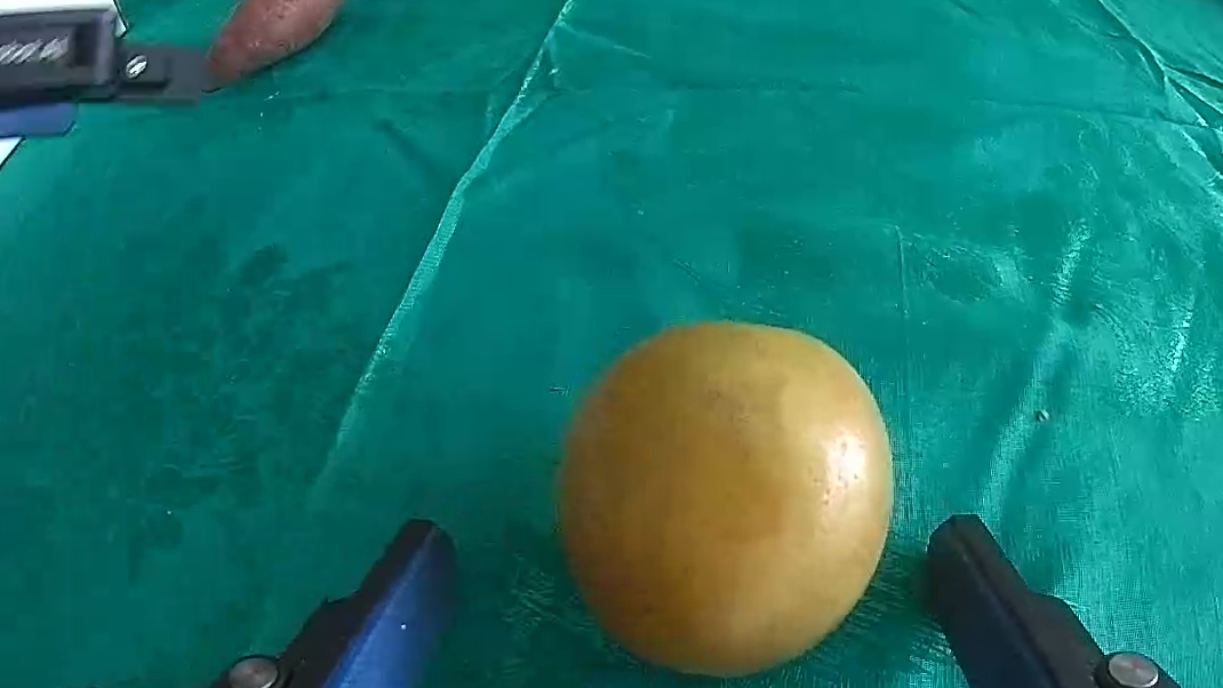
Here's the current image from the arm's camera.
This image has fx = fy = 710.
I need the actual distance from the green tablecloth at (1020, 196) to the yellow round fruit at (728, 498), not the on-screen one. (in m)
0.138
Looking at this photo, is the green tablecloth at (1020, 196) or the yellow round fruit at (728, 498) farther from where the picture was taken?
green tablecloth
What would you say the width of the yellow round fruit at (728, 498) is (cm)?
4.8
